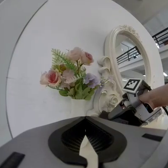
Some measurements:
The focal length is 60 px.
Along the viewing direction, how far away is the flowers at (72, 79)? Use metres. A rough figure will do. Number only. 0.16
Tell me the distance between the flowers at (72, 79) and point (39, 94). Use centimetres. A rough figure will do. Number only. 23
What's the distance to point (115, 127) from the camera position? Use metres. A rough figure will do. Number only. 0.06
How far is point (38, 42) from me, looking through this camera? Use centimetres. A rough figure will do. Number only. 28
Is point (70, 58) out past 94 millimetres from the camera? Yes
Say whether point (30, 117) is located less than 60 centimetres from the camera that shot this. Yes
